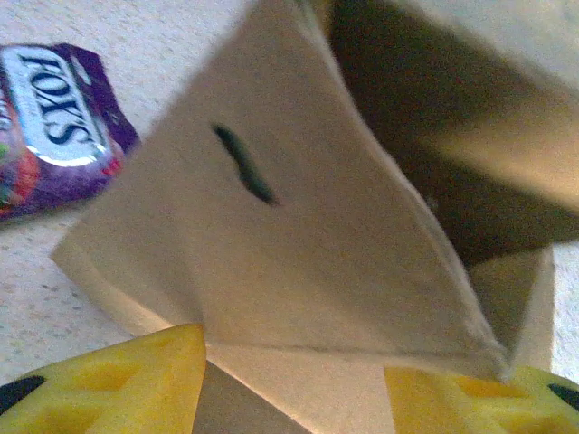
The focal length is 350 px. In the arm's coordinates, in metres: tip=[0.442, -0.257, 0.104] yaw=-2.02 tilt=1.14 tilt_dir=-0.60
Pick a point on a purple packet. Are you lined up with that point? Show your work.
Purple packet: at (50, 127)
Where the gripper would land if lowered straight down: (294, 345)
Offset right in the picture ≈ -0.113 m
Offset up in the picture ≈ 0.112 m
Picture right, in the arm's axes = (cos(yaw), sin(yaw)) = (cos(-2.02), sin(-2.02)) = (-0.434, -0.901)
Picture up, in the arm's axes = (-sin(yaw), cos(yaw)) = (0.901, -0.434)
Move = offset right × picture right + offset up × picture up = -0.113 × (-0.434, -0.901) + 0.112 × (0.901, -0.434) = (0.150, 0.053) m
Goal = tip + move = (0.442, -0.257) + (0.150, 0.053) = (0.592, -0.204) m
Distance to move = √(0.150² + 0.053²) = 0.159 m
Lined up (within 0.02 m)? 0.159 ≥ 0.02, so no
